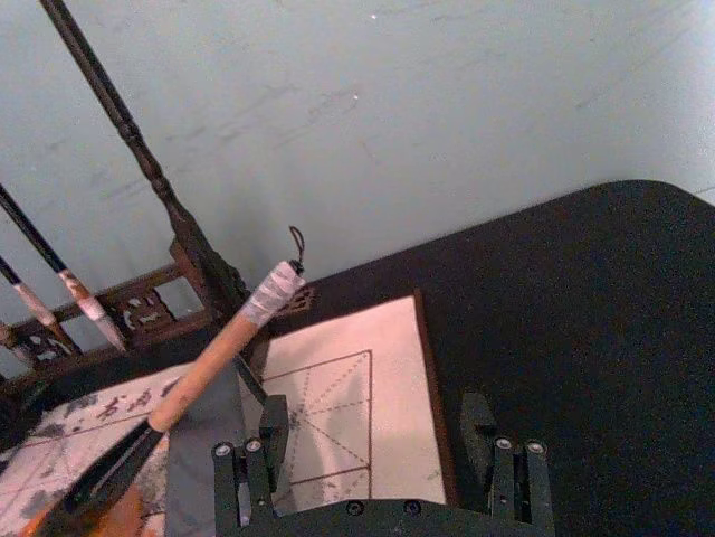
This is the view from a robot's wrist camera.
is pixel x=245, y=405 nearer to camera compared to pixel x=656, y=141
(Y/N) Y
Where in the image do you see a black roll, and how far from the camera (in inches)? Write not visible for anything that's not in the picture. not visible
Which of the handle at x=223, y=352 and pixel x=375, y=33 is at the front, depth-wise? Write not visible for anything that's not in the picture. The handle at x=223, y=352
